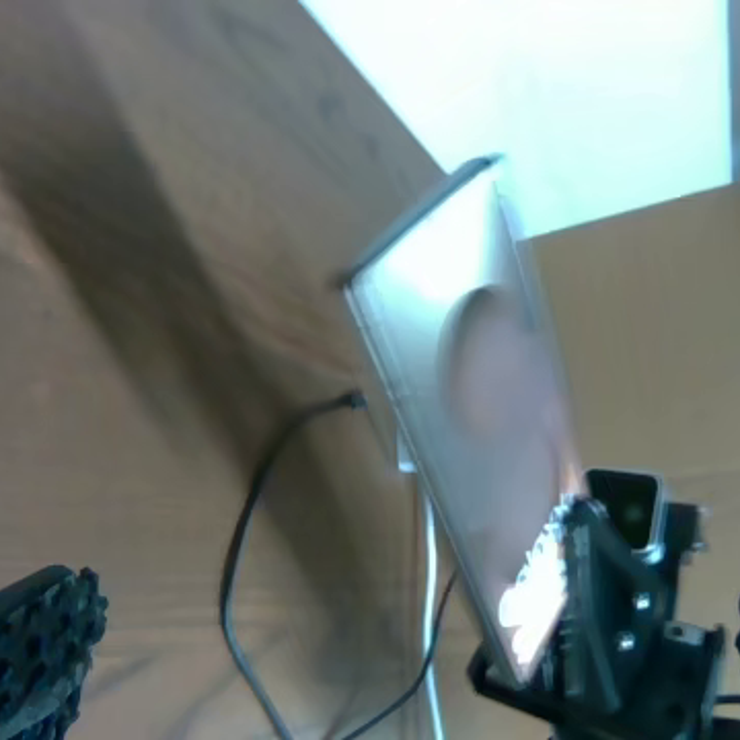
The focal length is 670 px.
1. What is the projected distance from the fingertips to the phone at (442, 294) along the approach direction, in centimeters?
10.3
